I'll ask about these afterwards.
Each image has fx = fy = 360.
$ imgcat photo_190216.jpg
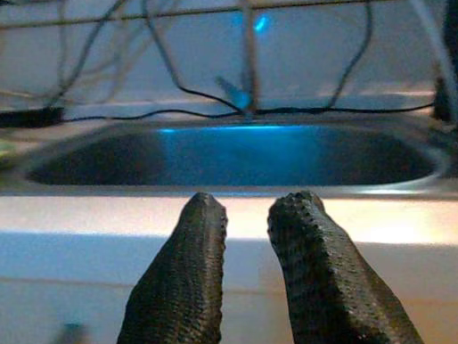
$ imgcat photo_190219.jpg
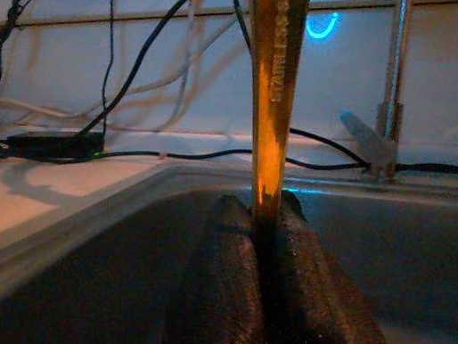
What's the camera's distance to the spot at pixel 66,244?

I'd say 26.5 centimetres.

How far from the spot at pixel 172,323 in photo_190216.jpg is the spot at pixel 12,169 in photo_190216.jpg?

Just about 40.5 centimetres.

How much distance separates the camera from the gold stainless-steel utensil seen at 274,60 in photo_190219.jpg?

Roughly 6.4 centimetres from the viewpoint.

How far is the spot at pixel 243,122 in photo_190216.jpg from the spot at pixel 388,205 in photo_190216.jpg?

Straight line: 43.0 centimetres.

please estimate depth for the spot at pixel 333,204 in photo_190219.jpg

39.3 centimetres, roughly.

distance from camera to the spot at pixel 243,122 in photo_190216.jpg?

About 64.8 centimetres.

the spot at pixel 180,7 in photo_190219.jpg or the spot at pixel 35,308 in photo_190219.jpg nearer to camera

The spot at pixel 35,308 in photo_190219.jpg is closest.

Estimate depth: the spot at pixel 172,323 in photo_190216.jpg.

The depth is 5.8 centimetres.

